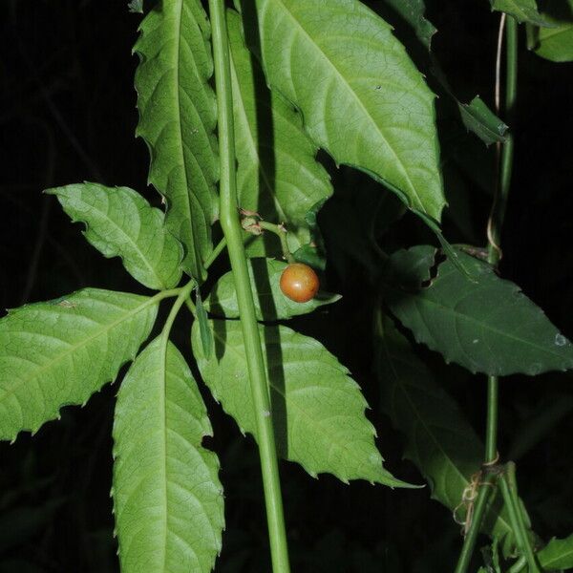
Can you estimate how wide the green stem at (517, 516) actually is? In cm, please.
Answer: 0.4 cm
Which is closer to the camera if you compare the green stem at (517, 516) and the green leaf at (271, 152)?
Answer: the green leaf
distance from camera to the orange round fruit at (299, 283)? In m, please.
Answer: 0.279 m
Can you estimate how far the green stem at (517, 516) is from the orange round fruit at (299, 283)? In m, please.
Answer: 0.118 m
